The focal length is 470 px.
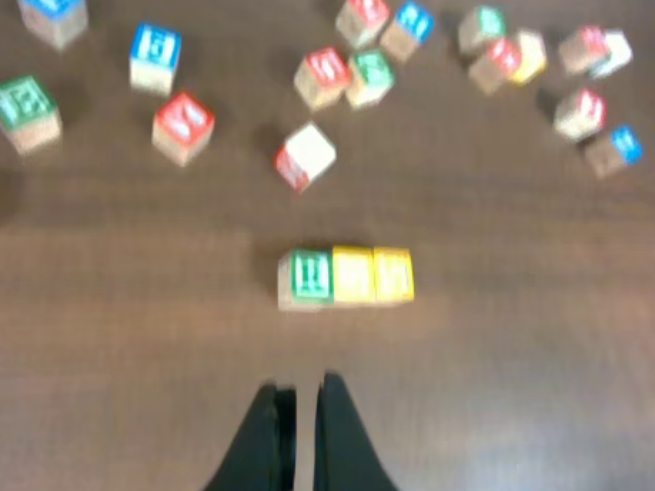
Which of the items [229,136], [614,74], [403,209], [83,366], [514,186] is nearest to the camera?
[83,366]

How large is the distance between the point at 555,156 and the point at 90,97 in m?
0.427

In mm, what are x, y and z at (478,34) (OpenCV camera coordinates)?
(144, -201, 452)

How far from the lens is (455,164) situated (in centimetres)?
42.5

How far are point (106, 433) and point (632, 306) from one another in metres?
0.461

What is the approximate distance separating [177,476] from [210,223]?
16.2 centimetres

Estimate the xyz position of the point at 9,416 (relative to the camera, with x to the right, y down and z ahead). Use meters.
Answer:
(-0.179, 0.096, 0.245)

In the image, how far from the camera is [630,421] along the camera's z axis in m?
0.413

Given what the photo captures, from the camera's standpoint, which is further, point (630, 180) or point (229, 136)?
point (630, 180)

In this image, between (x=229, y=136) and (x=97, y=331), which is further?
(x=229, y=136)

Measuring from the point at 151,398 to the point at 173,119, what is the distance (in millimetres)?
180

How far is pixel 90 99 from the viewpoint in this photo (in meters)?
0.315

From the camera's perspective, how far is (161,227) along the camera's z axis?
309mm

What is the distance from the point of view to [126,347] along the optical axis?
0.279 meters

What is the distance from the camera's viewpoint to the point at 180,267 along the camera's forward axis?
0.306 meters

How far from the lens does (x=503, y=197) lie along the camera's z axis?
43.4 centimetres

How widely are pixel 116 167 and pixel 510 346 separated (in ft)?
1.092

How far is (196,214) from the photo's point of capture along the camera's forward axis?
32.0 cm

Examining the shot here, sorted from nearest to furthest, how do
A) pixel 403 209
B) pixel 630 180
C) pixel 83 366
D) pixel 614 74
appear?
pixel 83 366 → pixel 403 209 → pixel 630 180 → pixel 614 74

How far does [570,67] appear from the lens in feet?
1.721

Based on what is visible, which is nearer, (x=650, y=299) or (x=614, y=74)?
(x=650, y=299)

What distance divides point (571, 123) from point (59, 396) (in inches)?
19.68

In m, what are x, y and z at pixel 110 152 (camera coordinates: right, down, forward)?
(-0.151, -0.065, 0.309)
